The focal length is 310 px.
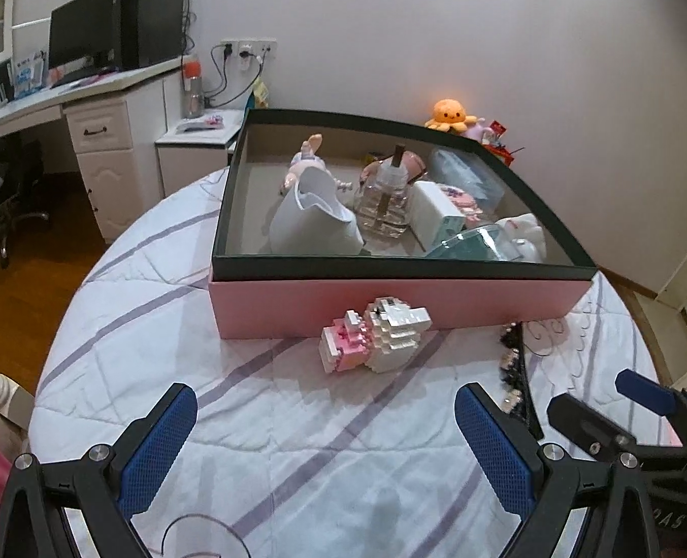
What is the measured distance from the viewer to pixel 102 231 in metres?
1.065

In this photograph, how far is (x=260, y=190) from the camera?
10.50 inches

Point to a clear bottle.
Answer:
(384,197)

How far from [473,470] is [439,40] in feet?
4.681

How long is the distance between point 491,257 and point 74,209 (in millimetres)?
1936

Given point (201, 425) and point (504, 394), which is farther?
point (504, 394)

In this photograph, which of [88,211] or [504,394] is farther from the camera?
[88,211]

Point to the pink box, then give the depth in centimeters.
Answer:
(280, 306), 15.1 centimeters

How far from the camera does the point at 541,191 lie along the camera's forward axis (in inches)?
56.25

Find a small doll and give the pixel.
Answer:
[308, 162]

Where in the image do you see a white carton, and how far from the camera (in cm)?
(437, 212), 22.2 cm

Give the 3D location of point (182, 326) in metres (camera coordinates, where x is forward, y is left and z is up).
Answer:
(0.159, 0.091, -0.026)

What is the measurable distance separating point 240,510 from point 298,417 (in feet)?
0.177

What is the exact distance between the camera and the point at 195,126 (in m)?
1.030

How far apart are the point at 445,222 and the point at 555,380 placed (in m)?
0.145

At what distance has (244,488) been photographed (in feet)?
0.355

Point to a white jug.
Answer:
(312, 218)

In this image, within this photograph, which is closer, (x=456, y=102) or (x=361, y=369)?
(x=361, y=369)

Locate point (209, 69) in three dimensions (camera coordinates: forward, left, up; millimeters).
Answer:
(1069, 571, 942)

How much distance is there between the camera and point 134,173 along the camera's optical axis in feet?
2.918

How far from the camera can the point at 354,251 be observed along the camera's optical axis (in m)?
0.196

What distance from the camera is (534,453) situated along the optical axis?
64 millimetres

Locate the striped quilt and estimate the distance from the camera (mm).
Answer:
(309, 449), 129 mm
